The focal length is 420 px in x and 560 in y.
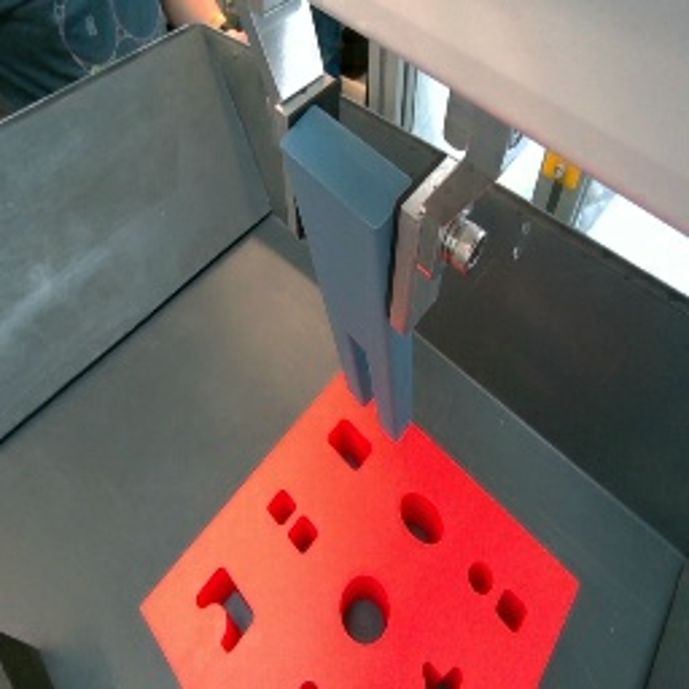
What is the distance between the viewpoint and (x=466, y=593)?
0.304 m

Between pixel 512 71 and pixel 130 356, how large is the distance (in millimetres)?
489

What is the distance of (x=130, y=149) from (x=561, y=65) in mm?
545

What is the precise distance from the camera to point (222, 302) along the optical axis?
514 mm

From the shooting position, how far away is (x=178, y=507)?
39.3 cm

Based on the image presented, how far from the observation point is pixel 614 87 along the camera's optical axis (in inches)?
2.36

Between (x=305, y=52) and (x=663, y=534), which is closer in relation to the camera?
(x=305, y=52)

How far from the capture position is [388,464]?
353 mm

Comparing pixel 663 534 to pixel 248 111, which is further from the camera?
pixel 248 111

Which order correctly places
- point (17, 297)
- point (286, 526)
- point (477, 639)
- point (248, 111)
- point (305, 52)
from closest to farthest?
point (305, 52), point (477, 639), point (286, 526), point (17, 297), point (248, 111)

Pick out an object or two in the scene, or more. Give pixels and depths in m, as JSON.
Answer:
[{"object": "board", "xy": [281, 566], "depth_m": 0.316}, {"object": "peg", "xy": [364, 270], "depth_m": 0.127}]

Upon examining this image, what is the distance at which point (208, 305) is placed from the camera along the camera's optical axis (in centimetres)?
51.3

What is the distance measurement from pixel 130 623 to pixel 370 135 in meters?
0.414

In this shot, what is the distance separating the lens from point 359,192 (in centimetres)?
11.2

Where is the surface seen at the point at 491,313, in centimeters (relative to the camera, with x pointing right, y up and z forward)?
(15.0, 2.2, 40.8)

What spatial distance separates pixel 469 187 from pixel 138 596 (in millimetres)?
377

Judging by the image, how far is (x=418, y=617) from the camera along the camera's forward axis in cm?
29.7

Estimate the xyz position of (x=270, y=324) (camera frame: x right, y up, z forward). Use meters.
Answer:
(-0.078, 0.018, 0.496)
